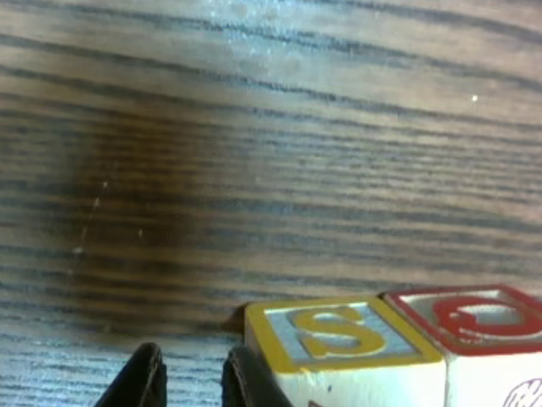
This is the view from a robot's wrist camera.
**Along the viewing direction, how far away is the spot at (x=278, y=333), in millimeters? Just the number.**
99

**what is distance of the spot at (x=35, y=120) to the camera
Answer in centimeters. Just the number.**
9.5

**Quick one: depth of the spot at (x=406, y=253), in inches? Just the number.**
4.6

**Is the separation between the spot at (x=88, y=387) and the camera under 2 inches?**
no

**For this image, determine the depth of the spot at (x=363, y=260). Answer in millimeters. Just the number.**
115

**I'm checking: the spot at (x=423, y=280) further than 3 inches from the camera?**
yes

